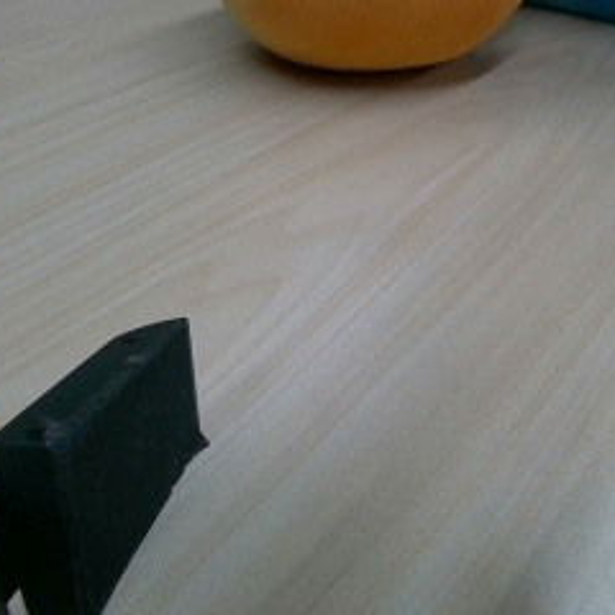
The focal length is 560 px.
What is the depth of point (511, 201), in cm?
21.4
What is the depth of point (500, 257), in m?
0.193
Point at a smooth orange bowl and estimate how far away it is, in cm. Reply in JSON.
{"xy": [344, 34], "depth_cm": 23.1}
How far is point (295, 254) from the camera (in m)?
0.187
